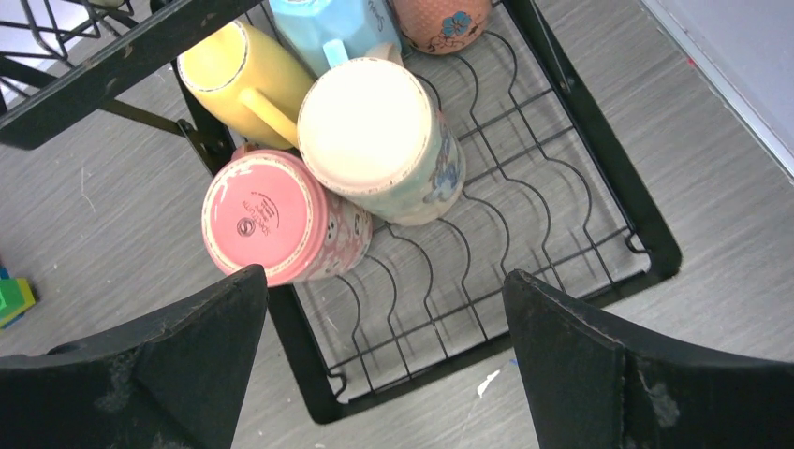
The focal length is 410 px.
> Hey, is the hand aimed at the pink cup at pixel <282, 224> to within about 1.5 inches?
No.
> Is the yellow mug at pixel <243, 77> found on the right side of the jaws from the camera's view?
No.
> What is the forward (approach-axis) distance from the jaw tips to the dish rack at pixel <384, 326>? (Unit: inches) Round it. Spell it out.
Three inches.
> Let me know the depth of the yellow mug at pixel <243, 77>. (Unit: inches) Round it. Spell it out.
Eleven inches.
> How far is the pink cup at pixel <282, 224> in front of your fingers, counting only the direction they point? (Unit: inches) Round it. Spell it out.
Three inches.
